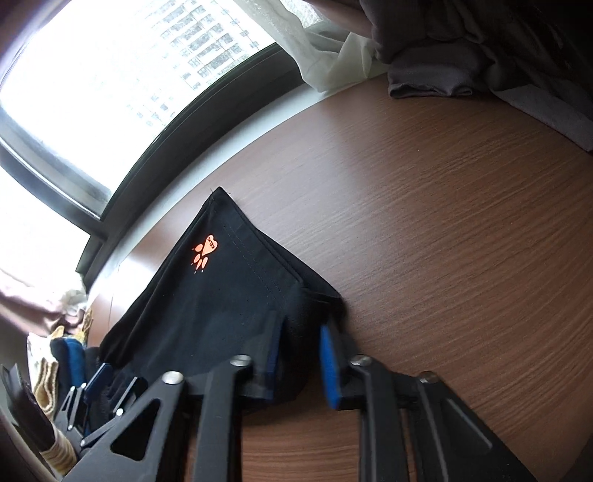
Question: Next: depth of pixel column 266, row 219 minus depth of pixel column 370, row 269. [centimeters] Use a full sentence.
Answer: Behind pixel column 370, row 269, at a greater camera distance, sits pixel column 266, row 219, by 7.1 centimeters.

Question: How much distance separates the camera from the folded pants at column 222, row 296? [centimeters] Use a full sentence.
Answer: Measured from the camera, the folded pants at column 222, row 296 are 18.2 centimeters away.

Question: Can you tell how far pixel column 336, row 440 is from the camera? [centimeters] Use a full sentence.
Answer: The camera's distance to pixel column 336, row 440 comes out to 9.6 centimeters.

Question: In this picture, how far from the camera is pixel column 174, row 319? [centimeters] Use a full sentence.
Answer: Looking through the camera, pixel column 174, row 319 is about 20.2 centimeters away.

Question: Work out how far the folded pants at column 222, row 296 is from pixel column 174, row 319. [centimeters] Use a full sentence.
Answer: The folded pants at column 222, row 296 and pixel column 174, row 319 are 7.4 centimeters apart.

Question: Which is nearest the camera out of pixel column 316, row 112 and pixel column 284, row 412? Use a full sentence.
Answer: When pixel column 316, row 112 and pixel column 284, row 412 are compared by distance to the camera, the closer is pixel column 284, row 412.

